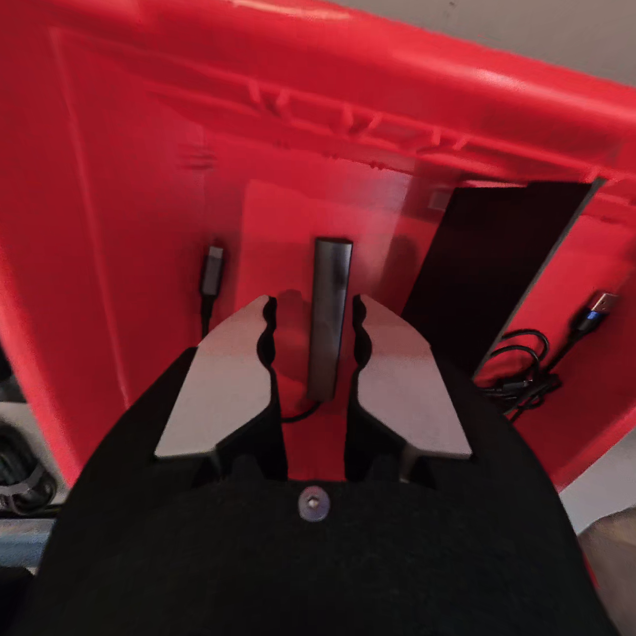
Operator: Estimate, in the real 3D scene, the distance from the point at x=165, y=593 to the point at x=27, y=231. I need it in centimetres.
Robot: The distance is about 7.7 cm.
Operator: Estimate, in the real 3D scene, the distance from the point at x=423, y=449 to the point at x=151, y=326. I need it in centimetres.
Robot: The distance is about 11.4 cm.
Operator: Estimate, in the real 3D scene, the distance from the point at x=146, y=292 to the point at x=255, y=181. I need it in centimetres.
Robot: The distance is about 7.8 cm.
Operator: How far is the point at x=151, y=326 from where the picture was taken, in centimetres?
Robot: Maybe 11.6 cm.
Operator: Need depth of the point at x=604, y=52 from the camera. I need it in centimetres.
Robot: The camera is 12.0 cm from the point at x=604, y=52.
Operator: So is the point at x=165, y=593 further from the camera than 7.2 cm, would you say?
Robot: no
